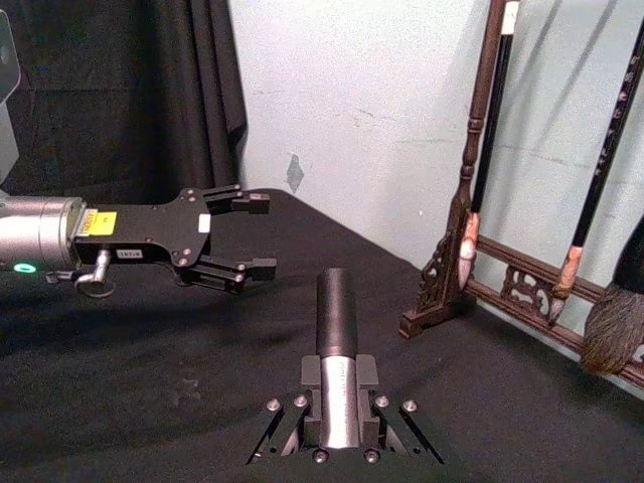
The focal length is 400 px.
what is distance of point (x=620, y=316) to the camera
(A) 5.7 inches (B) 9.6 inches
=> B
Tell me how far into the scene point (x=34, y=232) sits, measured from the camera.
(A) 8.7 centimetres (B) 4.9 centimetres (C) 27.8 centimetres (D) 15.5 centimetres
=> C
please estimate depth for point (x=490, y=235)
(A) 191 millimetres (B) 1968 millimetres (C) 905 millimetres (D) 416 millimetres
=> D
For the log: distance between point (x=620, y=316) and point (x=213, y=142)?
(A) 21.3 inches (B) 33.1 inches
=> B
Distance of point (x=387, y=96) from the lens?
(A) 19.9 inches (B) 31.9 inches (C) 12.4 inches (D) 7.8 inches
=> A
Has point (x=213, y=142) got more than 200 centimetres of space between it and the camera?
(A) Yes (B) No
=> B
